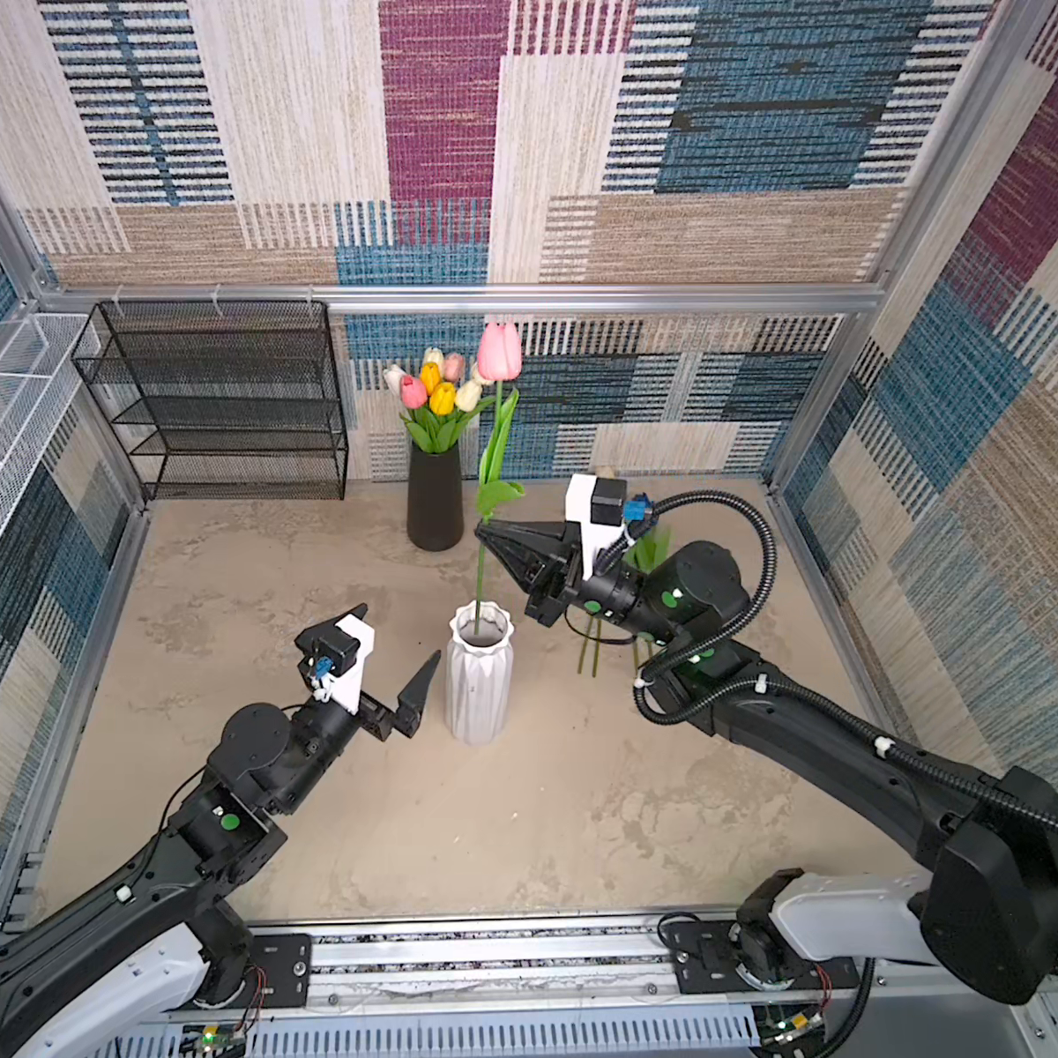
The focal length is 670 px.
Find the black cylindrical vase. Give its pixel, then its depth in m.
(435, 509), 1.124 m
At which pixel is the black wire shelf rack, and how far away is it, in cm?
(211, 400), 113.1 cm
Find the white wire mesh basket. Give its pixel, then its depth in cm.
(36, 379), 89.2 cm
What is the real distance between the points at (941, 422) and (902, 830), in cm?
64.9
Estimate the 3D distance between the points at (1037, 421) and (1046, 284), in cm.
14.7
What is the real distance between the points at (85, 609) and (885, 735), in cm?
108.2
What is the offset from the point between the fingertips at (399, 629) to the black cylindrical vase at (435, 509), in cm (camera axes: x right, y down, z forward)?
3.7, -15.2, 42.1
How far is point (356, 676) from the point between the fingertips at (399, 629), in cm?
11.5
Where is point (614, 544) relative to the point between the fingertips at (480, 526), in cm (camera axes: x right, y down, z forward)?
11.1, 1.7, -6.1
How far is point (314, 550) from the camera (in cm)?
114.7
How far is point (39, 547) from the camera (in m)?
0.963
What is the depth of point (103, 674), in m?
0.994
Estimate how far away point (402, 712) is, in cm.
64.1
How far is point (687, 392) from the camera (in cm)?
115.3
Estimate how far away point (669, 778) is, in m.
0.900
